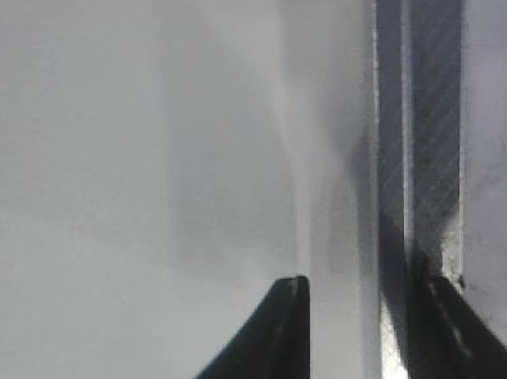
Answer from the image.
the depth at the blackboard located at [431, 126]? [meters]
0.110
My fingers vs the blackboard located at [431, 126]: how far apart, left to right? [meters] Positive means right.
0.012
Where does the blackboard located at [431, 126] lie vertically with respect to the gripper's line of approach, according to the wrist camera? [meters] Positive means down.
-0.041
